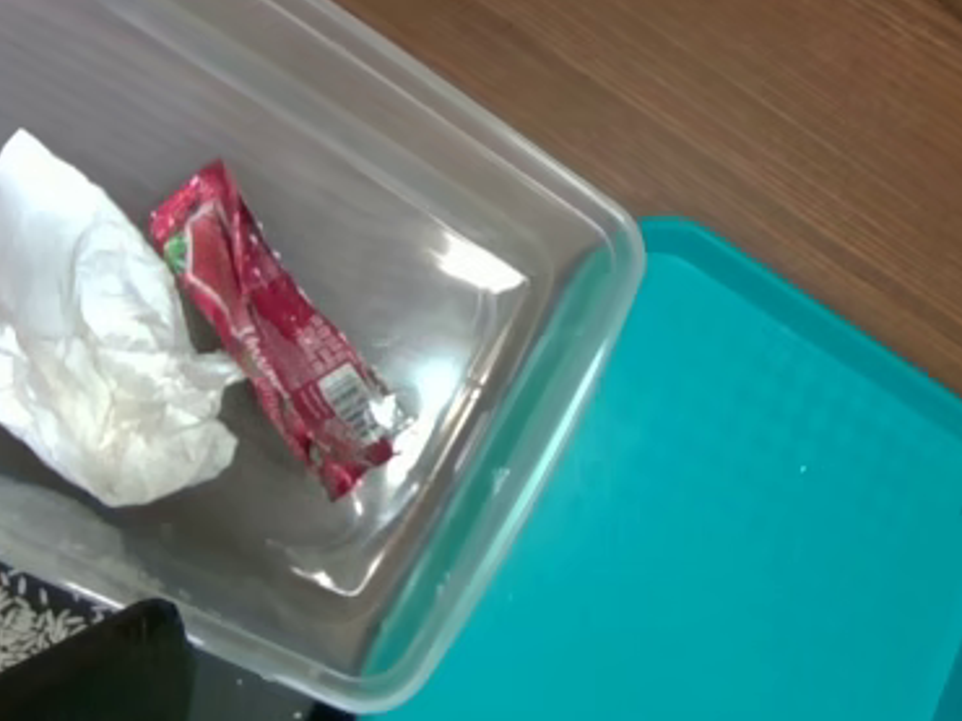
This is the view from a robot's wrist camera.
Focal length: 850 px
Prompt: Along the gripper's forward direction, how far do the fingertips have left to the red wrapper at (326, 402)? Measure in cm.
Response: In the gripper's forward direction, the gap from the tips to the red wrapper at (326, 402) measures 21cm.

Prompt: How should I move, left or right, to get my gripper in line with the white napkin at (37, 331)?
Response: Aligning the TCP with the white napkin at (37, 331) requires a shift to the left.

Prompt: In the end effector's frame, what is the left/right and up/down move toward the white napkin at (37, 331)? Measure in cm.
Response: The alignment correction needed for the white napkin at (37, 331) in the gripper frame is 19cm to the left and 5cm down.

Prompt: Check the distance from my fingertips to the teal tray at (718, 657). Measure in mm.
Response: Measured from the fingertips, the teal tray at (718, 657) is 337mm away.

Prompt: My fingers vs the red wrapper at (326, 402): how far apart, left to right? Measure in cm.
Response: With respect to the gripper tips, the lateral displacement of the red wrapper at (326, 402) is 10cm to the left.

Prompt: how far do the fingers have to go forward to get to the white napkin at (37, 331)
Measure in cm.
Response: In the gripper's forward direction, the gap from the tips to the white napkin at (37, 331) measures 19cm.

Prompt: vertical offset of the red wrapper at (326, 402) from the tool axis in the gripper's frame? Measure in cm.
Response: For the arm to point straight at the red wrapper at (326, 402), its up/down shift in the end effector's frame is 9cm down.

